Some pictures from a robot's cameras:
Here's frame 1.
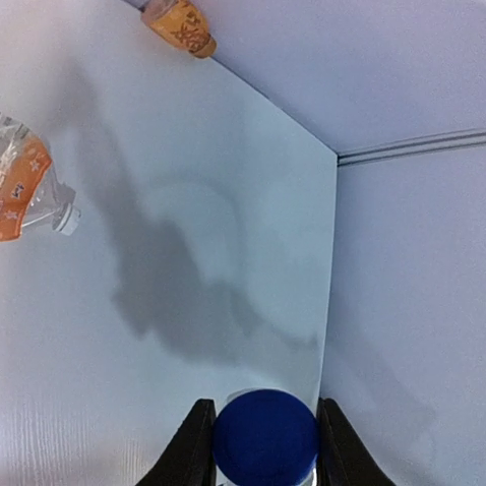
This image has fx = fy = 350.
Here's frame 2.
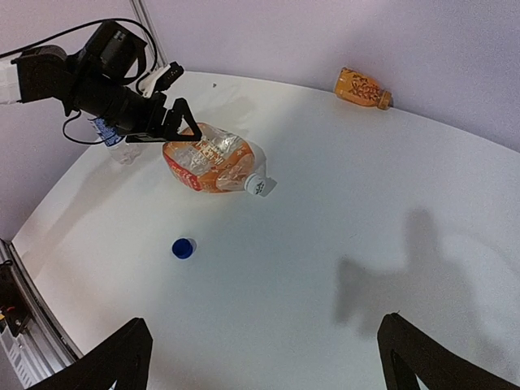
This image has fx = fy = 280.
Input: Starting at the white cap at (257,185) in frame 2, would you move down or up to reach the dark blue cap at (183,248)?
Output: down
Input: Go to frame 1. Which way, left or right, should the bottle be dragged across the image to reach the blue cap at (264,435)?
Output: right
